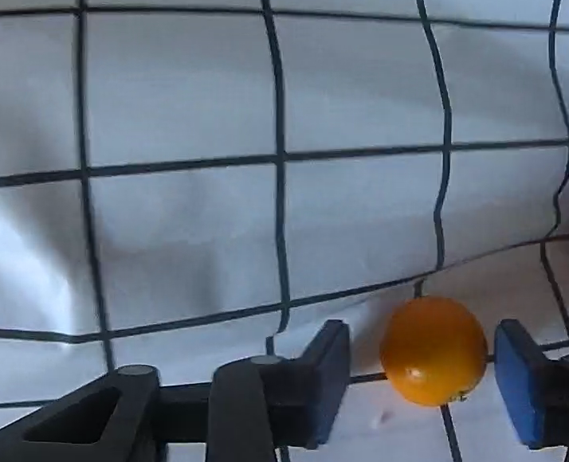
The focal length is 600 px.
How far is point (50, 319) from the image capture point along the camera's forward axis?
5.31 inches

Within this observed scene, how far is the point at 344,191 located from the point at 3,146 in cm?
8.4

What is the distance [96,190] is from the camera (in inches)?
5.14

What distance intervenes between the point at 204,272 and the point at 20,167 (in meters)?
0.050

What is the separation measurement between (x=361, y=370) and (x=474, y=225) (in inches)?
2.09

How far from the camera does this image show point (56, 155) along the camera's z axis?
126 mm

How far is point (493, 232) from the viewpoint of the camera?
0.171 meters

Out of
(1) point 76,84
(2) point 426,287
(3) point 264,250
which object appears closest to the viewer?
(1) point 76,84

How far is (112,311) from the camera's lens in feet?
0.452

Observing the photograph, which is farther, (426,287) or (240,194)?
(426,287)

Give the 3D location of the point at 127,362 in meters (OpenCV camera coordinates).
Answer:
(-0.040, 0.033, 0.145)

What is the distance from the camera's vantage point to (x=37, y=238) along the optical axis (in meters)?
0.128

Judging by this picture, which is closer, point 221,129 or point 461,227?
point 221,129

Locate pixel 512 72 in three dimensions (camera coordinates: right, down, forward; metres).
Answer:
(0.067, -0.047, 0.164)

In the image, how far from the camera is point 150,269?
139 millimetres

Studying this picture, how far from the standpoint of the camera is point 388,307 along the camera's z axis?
16.5 centimetres

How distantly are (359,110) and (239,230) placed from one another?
0.138ft

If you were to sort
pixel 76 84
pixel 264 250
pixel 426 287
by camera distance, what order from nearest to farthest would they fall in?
pixel 76 84 < pixel 264 250 < pixel 426 287

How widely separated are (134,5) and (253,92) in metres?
0.036

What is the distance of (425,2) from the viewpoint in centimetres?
16.0

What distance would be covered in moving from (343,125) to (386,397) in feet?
0.250

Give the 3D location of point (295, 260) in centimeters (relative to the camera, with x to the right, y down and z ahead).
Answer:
(0.3, 0.8, 15.2)

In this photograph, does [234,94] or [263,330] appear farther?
[263,330]
